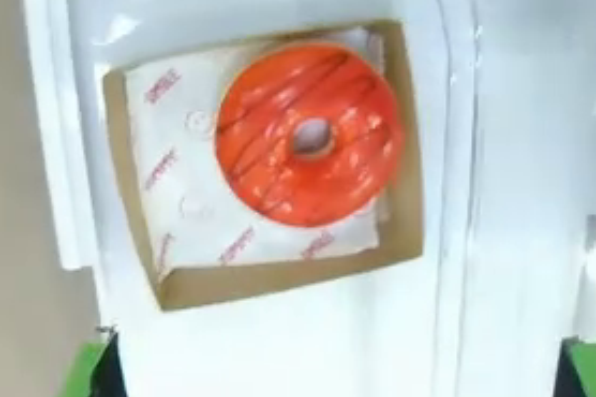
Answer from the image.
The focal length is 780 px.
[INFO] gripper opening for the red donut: 8.7 cm
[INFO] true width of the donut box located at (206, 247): 14.9 cm
